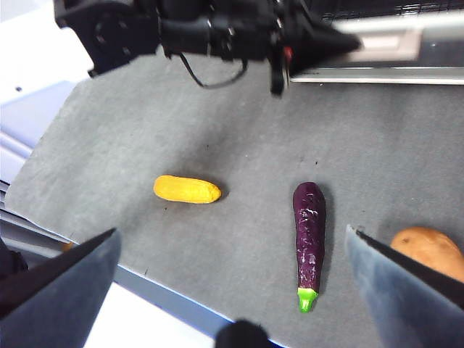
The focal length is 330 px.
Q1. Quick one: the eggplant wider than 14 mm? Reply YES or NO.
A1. YES

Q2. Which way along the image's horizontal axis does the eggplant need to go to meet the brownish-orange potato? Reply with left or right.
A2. right

